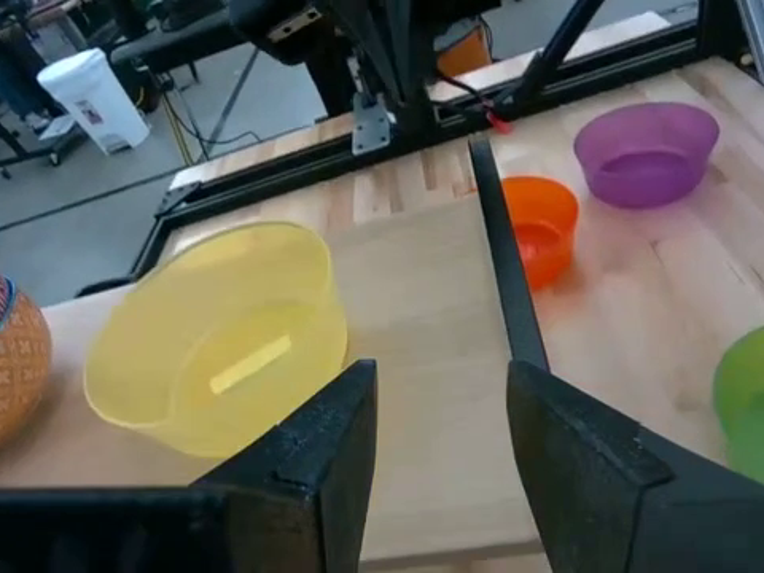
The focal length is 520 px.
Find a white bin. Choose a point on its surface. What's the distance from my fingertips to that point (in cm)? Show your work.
Where the fingertips would meet: at (443, 382), depth: about 11.0 cm
White bin: at (78, 80), depth: about 341.1 cm
Ahead = object depth - fingertip depth = 341.1 - 11.0 = 330.1 cm
Right of the fingertips: about -212.9 cm
Down from the fingertips: about -143.7 cm
Total distance = sqrt(ahead^2 + right^2 + down^2) = sqrt(330.1^2 + (-212.9)^2 + (-143.7)^2) = 418.3 cm
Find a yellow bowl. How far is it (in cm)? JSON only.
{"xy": [220, 347], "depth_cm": 27.1}
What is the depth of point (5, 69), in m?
4.136
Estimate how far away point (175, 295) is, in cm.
26.8
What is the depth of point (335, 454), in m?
0.066
